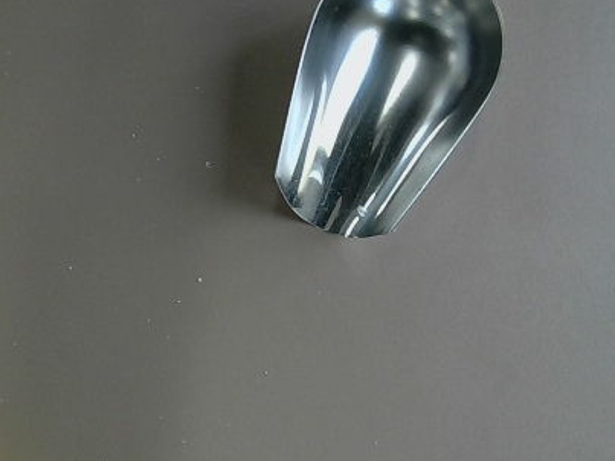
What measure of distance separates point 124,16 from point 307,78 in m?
0.113

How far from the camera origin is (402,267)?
38.5 centimetres

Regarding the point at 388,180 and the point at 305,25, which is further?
the point at 305,25

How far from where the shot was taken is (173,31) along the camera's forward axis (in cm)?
39.1

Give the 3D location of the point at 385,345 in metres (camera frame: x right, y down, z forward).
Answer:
(0.042, 0.063, 0.382)

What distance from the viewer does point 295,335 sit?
38.2 cm

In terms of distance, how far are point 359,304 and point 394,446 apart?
0.079 metres

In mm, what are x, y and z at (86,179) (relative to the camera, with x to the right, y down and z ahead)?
(-121, -28, 386)

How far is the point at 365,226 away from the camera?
1.209ft

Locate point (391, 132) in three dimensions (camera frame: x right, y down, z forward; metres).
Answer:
(0.044, -0.051, 0.369)

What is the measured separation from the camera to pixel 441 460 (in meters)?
0.378

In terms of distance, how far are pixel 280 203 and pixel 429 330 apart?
0.107 metres

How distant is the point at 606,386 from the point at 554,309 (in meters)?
0.050

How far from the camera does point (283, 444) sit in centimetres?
37.8

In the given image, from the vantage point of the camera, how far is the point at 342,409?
380 mm

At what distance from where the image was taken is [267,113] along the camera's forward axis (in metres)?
0.389

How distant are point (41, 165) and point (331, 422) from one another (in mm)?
211

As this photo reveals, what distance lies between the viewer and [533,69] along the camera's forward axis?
15.43 inches

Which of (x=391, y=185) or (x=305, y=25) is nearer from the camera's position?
(x=391, y=185)

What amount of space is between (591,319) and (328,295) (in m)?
0.144
